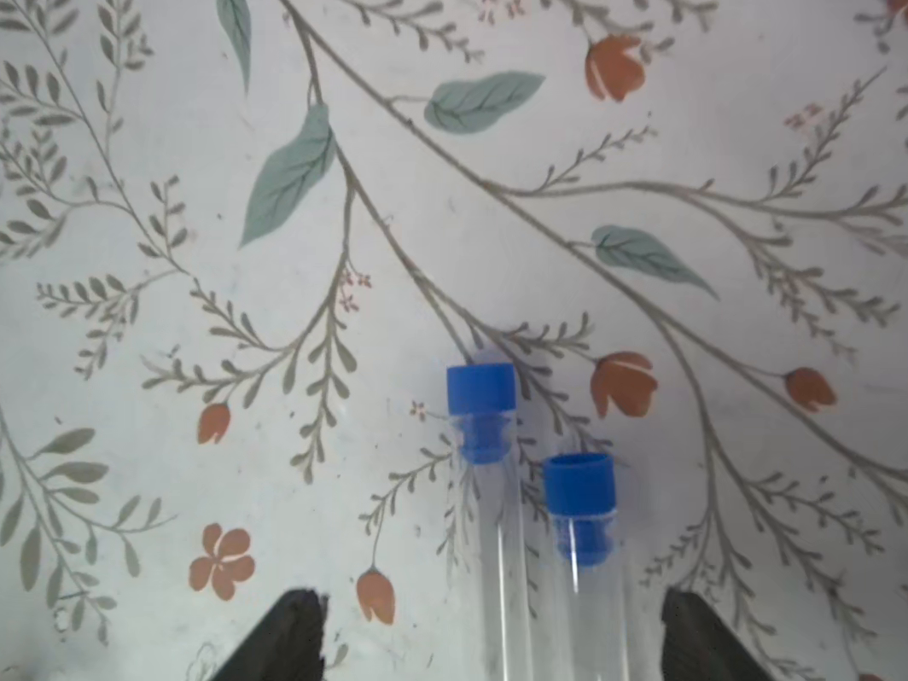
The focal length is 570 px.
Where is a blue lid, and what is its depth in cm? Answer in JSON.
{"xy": [477, 385], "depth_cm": 12.6}
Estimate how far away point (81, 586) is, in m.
0.143
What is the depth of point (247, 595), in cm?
13.8
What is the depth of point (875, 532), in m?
0.126
